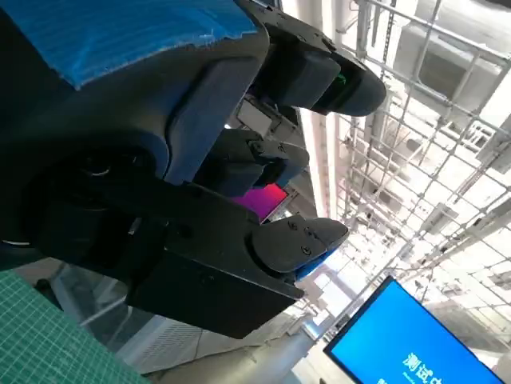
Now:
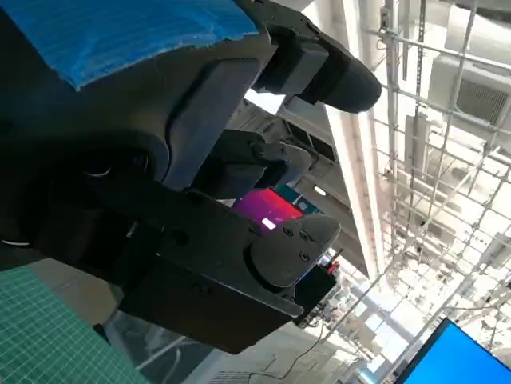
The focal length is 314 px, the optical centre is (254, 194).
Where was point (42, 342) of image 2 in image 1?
out of view
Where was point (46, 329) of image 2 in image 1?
out of view
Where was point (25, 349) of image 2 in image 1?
out of view
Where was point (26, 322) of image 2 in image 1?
out of view
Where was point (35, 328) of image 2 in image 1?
out of view
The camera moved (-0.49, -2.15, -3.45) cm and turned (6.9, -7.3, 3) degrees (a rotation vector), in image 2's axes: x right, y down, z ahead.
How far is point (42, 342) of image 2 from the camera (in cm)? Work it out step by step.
Match in image 1: out of view, so can't triangulate
Depth ≈ 33.6 cm
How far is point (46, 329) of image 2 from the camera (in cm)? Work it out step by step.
Match in image 1: out of view, so can't triangulate
Depth ≈ 35.6 cm
